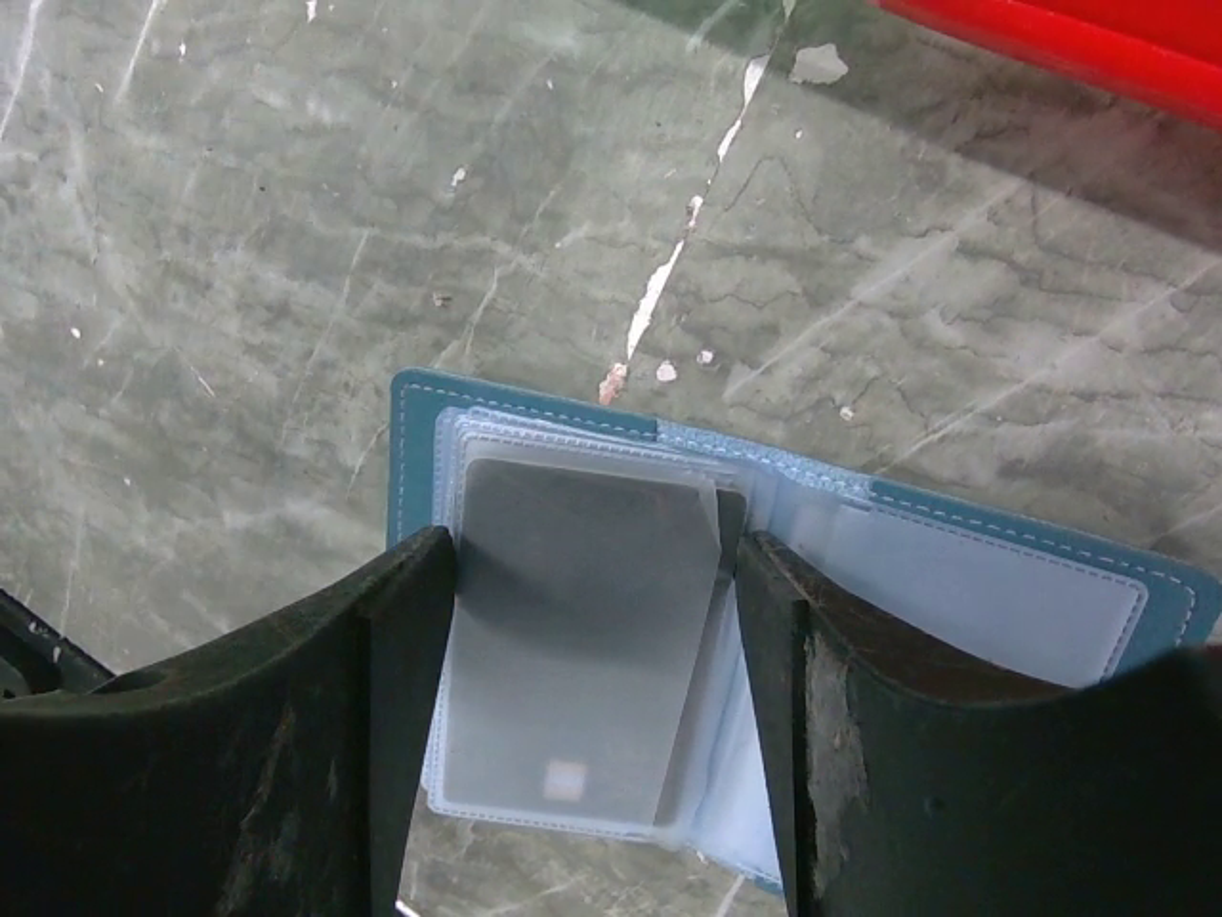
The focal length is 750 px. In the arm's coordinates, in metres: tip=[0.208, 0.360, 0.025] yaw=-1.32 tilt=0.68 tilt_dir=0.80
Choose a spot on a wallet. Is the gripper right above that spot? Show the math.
Wallet: pixel (592, 715)
Where the gripper would land: (609, 538)
Error right in the picture ≈ -0.003 m
Error up in the picture ≈ -0.039 m
Picture right, in the arm's axes = (cos(yaw), sin(yaw)) = (cos(-1.32), sin(-1.32)) = (0.248, -0.969)
Picture up, in the arm's axes = (-sin(yaw), cos(yaw)) = (0.969, 0.248)
Move = error right × picture right + error up × picture up = -0.003 × (0.248, -0.969) + (-0.039) × (0.969, 0.248) = (-0.039, -0.007) m
Goal = tip + move = (0.208, 0.360) + (-0.039, -0.007) = (0.169, 0.353) m
Distance to move = √((-0.039)² + (-0.007)²) = 0.040 m
Lined up (within 0.02 m)? 0.040 ≥ 0.02, so no
